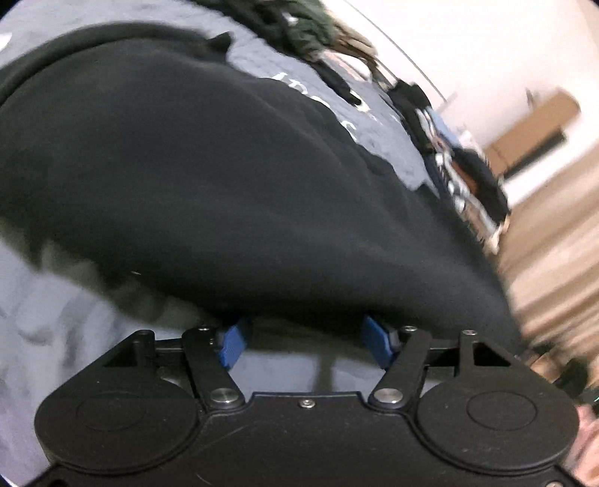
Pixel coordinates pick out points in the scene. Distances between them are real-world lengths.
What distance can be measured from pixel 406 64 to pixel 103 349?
1869 millimetres

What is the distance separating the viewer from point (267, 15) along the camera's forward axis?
1.613ft

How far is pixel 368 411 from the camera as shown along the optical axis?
0.181ft

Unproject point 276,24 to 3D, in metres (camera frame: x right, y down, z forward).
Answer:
(-0.073, -0.528, 0.507)

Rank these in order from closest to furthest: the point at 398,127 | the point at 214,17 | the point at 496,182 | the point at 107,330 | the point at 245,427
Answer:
the point at 245,427, the point at 107,330, the point at 214,17, the point at 496,182, the point at 398,127

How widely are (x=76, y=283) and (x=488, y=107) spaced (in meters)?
2.256

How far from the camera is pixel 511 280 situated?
1.227 metres

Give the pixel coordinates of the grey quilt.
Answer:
(56,318)

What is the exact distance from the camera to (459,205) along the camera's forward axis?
764 mm

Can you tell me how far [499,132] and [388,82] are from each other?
1.003m

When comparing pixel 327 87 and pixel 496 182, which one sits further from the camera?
pixel 496 182

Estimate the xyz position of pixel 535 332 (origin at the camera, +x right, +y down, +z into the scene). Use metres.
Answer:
(1.104, 0.415, 0.974)

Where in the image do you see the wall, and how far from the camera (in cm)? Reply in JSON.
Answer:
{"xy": [468, 56], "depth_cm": 129.4}

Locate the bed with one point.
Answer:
(56,337)

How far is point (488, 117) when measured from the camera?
157.8cm

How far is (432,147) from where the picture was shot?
0.976 meters

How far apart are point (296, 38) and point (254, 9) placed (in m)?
0.132

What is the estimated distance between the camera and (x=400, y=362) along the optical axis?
3.02 inches

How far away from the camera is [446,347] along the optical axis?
0.090 metres

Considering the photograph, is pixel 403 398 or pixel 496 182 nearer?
pixel 403 398
